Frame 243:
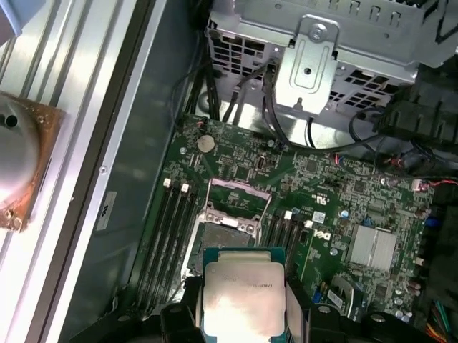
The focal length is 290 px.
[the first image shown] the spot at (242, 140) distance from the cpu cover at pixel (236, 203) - 73 mm
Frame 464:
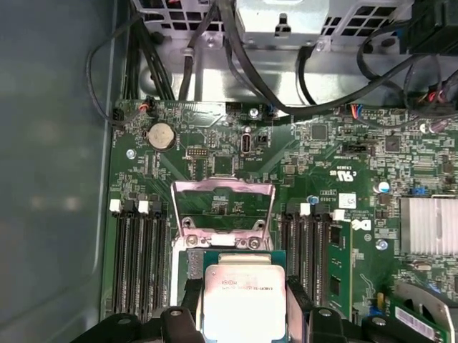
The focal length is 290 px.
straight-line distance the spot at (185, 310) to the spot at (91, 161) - 134 mm
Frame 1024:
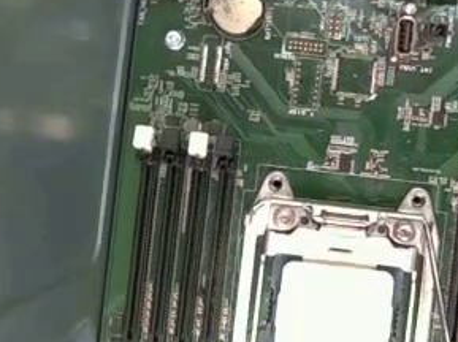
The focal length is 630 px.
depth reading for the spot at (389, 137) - 241 mm
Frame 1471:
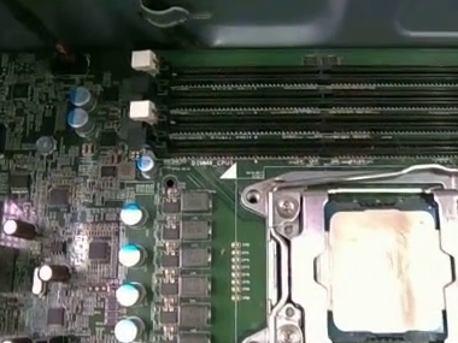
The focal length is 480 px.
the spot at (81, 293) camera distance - 178 mm
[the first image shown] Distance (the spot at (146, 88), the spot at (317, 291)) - 270 mm
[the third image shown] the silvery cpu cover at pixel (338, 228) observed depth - 239 mm
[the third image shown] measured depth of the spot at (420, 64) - 239 mm
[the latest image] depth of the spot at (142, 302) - 175 mm
